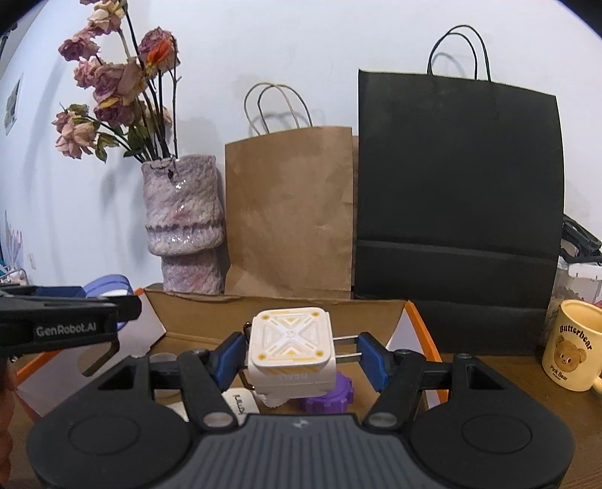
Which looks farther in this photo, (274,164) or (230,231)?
(230,231)

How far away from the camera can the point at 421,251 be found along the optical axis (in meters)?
0.284

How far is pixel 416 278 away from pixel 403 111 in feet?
0.611

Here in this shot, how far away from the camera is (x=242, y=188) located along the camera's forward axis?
401 millimetres

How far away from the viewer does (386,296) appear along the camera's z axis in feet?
1.012

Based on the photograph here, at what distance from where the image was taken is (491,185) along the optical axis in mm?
237

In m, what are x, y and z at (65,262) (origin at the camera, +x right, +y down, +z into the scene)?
(-0.885, -0.035, 0.765)

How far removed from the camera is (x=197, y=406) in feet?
0.198

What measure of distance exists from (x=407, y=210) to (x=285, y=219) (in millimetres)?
163

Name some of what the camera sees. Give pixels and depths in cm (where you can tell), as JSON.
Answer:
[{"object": "purple gear", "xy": [331, 399]}, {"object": "white charger", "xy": [292, 346], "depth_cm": 12.3}, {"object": "cardboard box", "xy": [207, 316], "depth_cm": 32.2}]

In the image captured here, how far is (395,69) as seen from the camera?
0.313 m

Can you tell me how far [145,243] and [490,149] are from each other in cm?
66.2

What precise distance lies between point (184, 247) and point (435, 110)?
371 millimetres

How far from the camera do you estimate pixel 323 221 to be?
13.89 inches

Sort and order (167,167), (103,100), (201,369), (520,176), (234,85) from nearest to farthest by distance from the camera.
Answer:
1. (201,369)
2. (520,176)
3. (103,100)
4. (167,167)
5. (234,85)

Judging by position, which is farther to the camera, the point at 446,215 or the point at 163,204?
the point at 163,204

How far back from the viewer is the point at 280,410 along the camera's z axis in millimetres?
229

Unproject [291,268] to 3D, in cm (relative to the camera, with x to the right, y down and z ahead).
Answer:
(-1.5, -0.5, 37.9)
